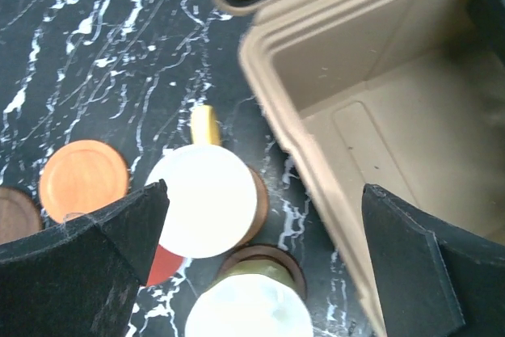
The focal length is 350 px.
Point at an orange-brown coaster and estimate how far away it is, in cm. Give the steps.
Position in the image: (86, 176)
Opposite edges: (39, 194), (123, 160)
Apparent size = sqrt((123 - 39)^2 + (194 - 160)^2) = 91 px
Real size ≈ 9.1 cm
Depth = focal length * real size / apparent size = 350 * 9.1 / 91 = 35.0 cm
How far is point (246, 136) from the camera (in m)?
0.368
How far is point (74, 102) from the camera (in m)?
0.374
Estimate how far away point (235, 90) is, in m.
0.376
